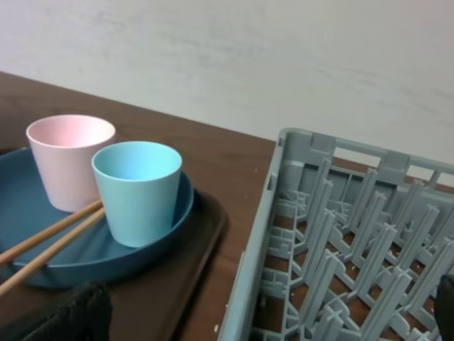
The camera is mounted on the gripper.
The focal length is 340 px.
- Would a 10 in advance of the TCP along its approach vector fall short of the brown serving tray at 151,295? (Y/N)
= N
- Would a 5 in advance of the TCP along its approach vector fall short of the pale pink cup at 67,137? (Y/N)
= Y
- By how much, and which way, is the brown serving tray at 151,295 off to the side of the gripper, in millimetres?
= 97 to the left
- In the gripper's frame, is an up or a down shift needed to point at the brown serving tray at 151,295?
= down
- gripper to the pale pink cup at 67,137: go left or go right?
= left
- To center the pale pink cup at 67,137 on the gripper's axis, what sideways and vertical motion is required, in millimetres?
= 202 to the left, 26 down
